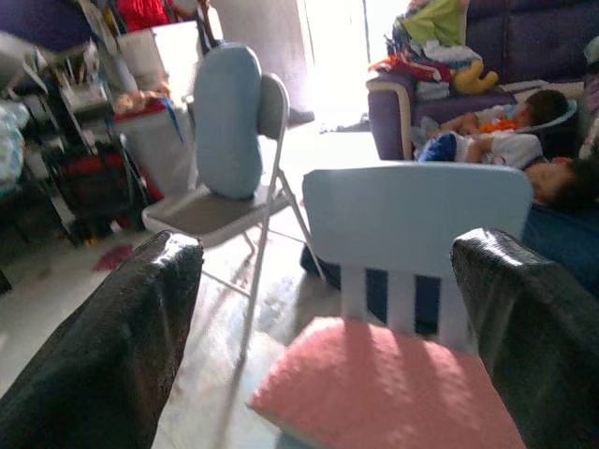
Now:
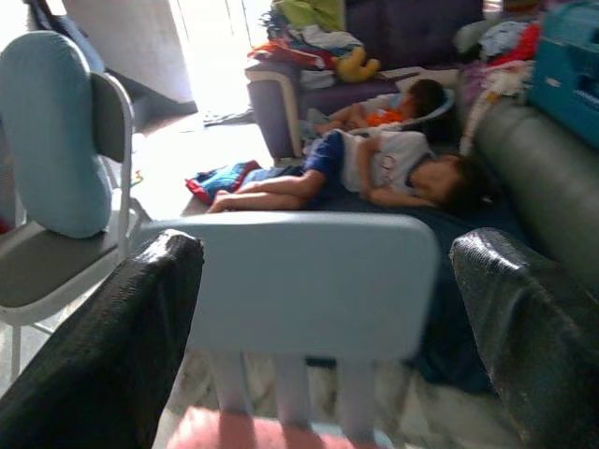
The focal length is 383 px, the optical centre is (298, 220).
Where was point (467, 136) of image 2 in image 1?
[588, 143]
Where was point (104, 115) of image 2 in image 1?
[266, 105]
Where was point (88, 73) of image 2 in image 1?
[260, 75]
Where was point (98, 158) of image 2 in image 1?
[259, 137]
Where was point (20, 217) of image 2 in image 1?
[192, 182]
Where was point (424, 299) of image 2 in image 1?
[520, 229]
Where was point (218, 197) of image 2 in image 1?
hidden
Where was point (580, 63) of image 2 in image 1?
out of view
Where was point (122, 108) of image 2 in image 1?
[282, 99]
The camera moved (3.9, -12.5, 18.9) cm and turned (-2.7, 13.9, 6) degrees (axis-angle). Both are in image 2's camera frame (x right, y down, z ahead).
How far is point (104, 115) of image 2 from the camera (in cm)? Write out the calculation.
Same point in image 1: (266, 105)
Lens distortion: small
With the camera's turn undone = (266, 105) rotated by (2.7, -13.9, -6) degrees = (153, 87)
Shift in x = 153 − 104 = 49 px
Pixels from centre = 153 − 298 = -145 px
Depth = (focal length × move right − pixels from centre × move ahead) ÷ shift = (383 × 3.9 − (-145) × 18.9) ÷ 49 = (1493.7 − (-2740.5)) ÷ 49 = 4234.2 ÷ 49 = 86.4 cm
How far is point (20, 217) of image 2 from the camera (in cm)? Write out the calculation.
Same point in image 1: (192, 182)
Lens distortion: small
With the camera's turn undone = (192, 182) rotated by (2.7, -13.9, -6) degrees = (77, 176)
Shift in x = 77 − 20 = 57 px
Pixels from centre = 77 − 298 = -221 px
Depth = (focal length × move right − pixels from centre × move ahead) ÷ shift = (383 × 3.9 − (-221) × 18.9) ÷ 57 = (1493.7 − (-4176.9)) ÷ 57 = 5670.6 ÷ 57 = 99.5 cm
